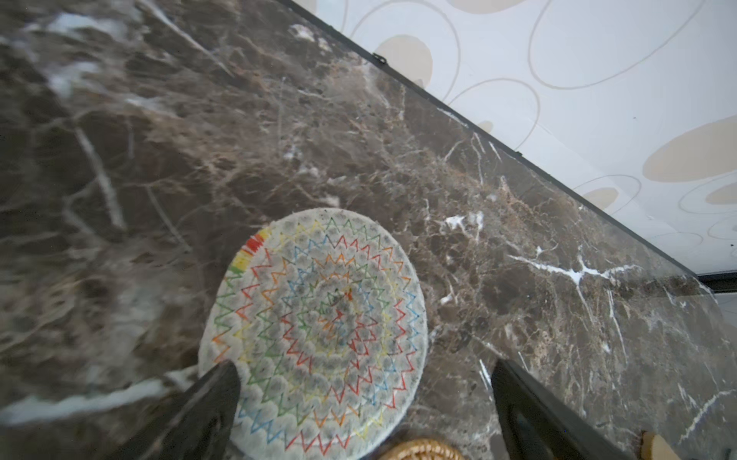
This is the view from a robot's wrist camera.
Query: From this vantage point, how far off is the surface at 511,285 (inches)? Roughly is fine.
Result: 8 in
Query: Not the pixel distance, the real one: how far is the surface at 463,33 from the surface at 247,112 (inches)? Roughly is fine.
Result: 7 in
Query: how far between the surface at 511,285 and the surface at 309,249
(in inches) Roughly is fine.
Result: 6 in
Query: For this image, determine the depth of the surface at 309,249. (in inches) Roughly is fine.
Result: 5 in
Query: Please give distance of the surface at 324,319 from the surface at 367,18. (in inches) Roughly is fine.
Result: 9 in
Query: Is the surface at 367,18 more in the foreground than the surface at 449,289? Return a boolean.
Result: false
